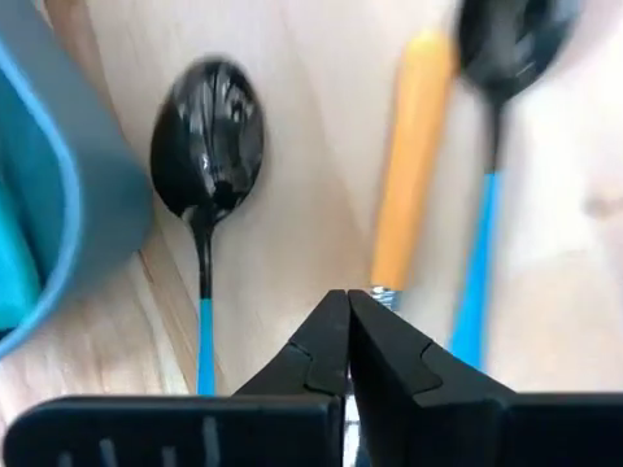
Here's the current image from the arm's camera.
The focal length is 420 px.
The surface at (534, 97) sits 6.3 in from the camera.
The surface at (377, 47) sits 6.3 in from the camera.
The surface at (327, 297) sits 3.9 in from the camera.
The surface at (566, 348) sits 6.6 in from the camera.
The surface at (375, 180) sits 6.4 in from the camera.
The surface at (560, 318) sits 6.5 in from the camera.
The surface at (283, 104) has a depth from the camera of 6.4 in.
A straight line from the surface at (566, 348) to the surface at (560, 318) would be 0.5 in long.
